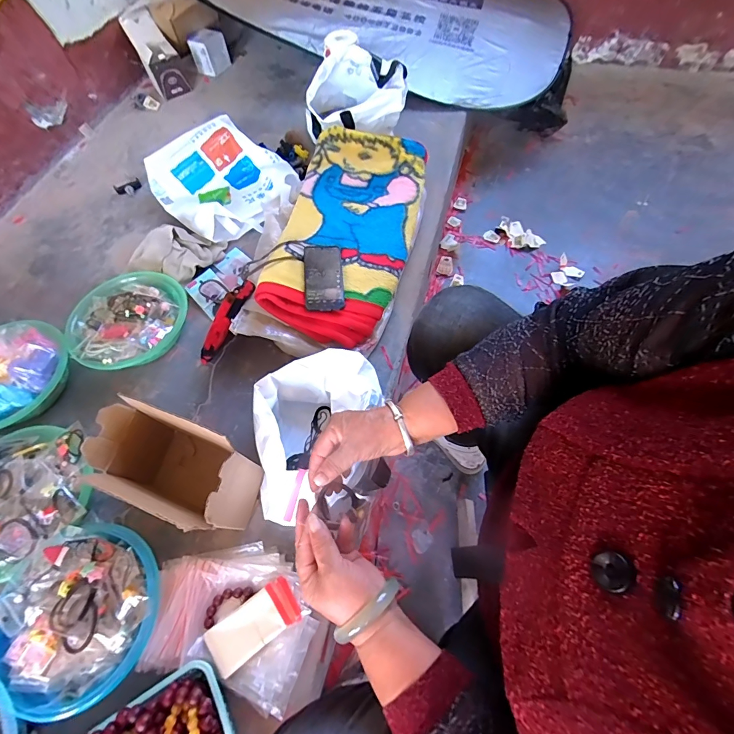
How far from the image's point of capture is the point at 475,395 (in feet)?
1.250

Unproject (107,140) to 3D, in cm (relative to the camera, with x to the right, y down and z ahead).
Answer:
(-87.6, -76.6, 124.3)

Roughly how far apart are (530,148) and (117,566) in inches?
67.56

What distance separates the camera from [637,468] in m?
0.227

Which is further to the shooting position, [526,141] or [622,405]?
[526,141]

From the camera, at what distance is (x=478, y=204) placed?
4.118ft

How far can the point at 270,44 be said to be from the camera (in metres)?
1.409

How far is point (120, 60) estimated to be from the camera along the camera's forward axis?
4.344ft

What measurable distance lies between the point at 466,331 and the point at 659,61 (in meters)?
1.934

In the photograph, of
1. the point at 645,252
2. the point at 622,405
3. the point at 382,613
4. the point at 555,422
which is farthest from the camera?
the point at 645,252

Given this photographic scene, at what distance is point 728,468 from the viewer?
0.603ft

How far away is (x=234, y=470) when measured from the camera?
540 millimetres

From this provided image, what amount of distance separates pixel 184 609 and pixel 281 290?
54.6 centimetres

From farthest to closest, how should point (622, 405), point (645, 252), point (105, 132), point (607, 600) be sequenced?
point (105, 132)
point (645, 252)
point (622, 405)
point (607, 600)

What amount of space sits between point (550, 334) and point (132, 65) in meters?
1.813

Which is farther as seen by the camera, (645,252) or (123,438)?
(645,252)

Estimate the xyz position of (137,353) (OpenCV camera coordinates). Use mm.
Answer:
(-458, -27, 731)

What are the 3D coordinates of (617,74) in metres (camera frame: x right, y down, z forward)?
(1.060, -1.236, 1.562)

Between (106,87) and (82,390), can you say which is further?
(106,87)

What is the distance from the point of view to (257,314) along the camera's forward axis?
75.3 cm

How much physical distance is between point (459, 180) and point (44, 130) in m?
1.344

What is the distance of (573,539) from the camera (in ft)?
0.793

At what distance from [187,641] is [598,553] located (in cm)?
56.4
